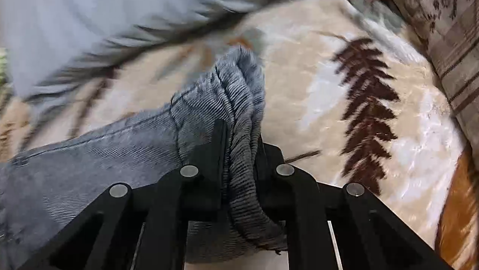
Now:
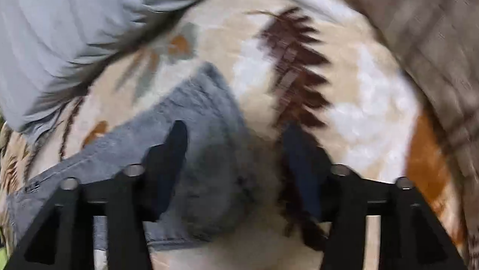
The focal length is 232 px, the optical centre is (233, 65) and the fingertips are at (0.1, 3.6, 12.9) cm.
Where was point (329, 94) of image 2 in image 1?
[395, 128]
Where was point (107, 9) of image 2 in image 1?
out of view
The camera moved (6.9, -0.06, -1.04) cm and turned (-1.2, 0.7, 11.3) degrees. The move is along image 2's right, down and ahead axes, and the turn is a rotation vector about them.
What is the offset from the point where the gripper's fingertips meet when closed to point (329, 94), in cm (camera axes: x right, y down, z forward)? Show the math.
In image 1: (395, 128)
Lens distortion: too large to triangulate
Depth ≈ 17.0 cm
Right of the camera ≈ 7.5 cm
Down from the camera ≈ 2.3 cm
Offset = (right, down, depth) − fingertips = (7.5, 2.3, 17.0) − (0.1, 3.6, 12.9) = (7.4, -1.3, 4.1) cm
If I closed now, would that point be between the fingertips? no
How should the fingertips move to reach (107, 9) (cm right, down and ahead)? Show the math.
In image 1: out of view, so can't triangulate
Depth ≈ 25.7 cm
Right of the camera ≈ -16.0 cm
Down from the camera ≈ -7.1 cm
Offset = (right, down, depth) − fingertips = (-16.0, -7.1, 25.7) − (0.1, 3.6, 12.9) = (-16.1, -10.7, 12.8) cm
If I closed now, would that point be between the fingertips? no
